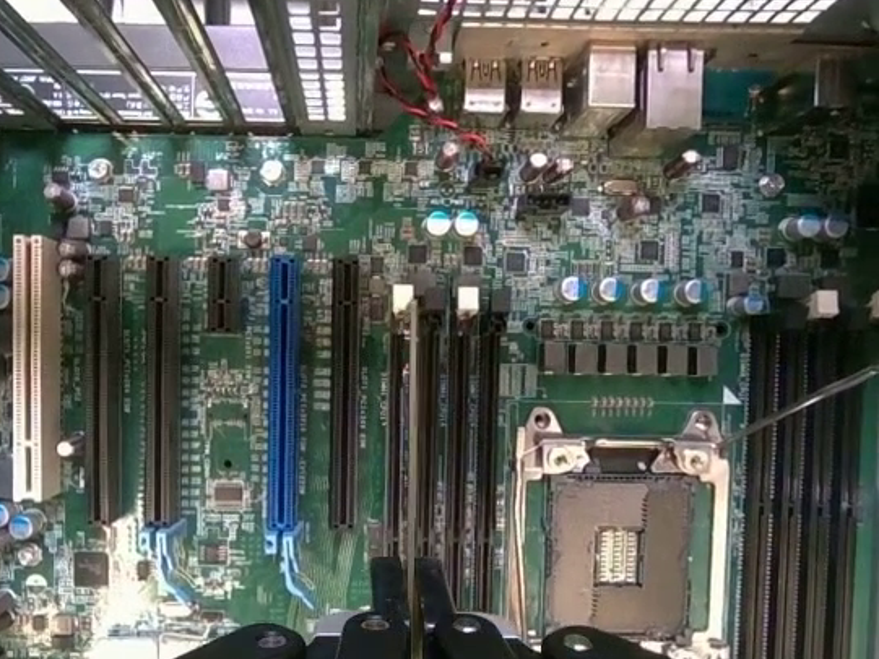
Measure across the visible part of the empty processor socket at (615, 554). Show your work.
True size ≈ 4.8 cm
Edge pixels: (551, 552), (687, 557)
Size in pixels = √((687 - 551)² + (557 - 552)²) = 136 px
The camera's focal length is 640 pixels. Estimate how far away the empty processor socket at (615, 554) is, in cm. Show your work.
Distance from the camera = focal length × true size / size in pixels = 640 × 4.8 / 136 = 22.6 cm
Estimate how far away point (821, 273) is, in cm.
21.8
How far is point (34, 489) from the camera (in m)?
0.204
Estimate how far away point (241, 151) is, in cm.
21.6
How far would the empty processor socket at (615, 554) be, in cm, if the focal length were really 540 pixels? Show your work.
Distance from the camera = focal length × true size / size in pixels = 540 × 4.8 / 136 = 19.1 cm
